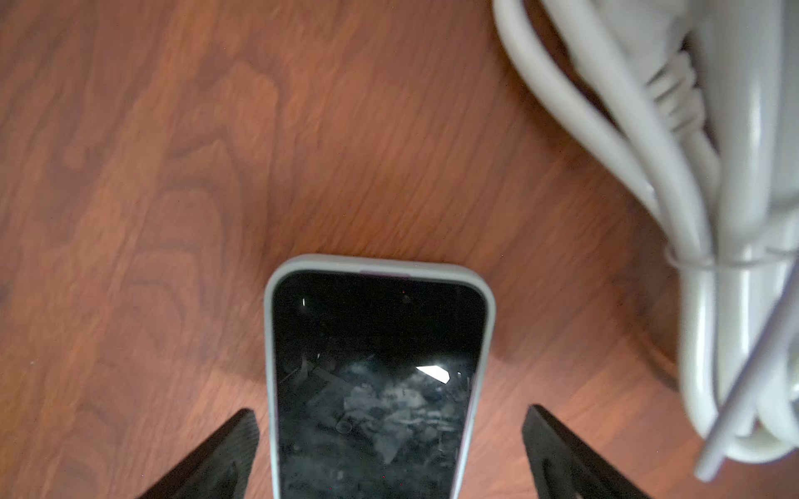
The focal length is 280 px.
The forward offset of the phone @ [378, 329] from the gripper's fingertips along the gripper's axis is 1 cm.
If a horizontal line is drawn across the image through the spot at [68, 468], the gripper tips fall above it.
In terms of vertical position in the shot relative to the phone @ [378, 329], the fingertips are further down.
